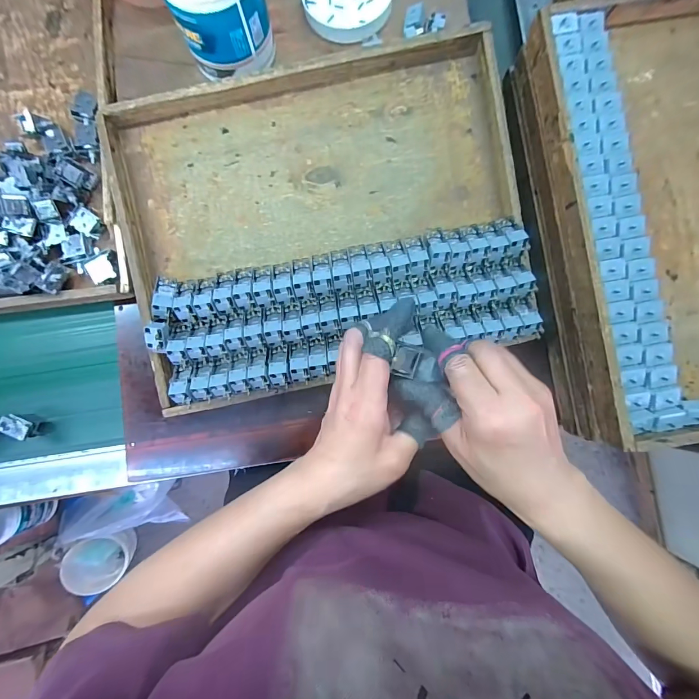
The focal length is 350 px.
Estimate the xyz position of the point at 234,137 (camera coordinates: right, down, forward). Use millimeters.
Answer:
(-148, -274, 457)

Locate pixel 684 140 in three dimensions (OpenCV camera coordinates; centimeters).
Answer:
(39.1, -24.4, 41.3)

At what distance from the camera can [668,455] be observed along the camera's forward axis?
91.6 cm

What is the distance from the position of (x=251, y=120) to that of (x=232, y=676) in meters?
0.543

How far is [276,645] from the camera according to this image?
19.2 cm

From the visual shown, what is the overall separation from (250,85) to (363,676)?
56.7 centimetres

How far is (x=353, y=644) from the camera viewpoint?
188 mm

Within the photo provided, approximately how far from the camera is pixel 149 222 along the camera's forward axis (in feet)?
1.529

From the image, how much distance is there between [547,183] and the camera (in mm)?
428

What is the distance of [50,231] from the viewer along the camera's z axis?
47.0 cm

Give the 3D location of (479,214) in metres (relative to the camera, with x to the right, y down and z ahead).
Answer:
(0.172, -0.179, 0.468)

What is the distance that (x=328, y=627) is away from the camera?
196mm

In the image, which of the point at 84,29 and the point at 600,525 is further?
the point at 84,29

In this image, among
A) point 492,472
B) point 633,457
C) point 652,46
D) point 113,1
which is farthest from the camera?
point 633,457

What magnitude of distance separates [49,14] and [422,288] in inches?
25.38

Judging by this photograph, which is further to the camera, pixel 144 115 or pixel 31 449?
pixel 31 449

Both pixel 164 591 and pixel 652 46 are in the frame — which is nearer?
pixel 164 591

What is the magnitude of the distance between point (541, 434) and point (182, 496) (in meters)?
1.176

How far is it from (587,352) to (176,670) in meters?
0.458

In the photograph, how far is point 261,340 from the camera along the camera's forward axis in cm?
42.9

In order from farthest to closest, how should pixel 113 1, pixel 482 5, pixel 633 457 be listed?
1. pixel 633 457
2. pixel 482 5
3. pixel 113 1

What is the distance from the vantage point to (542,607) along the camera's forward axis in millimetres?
219

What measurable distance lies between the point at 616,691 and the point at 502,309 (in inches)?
14.09
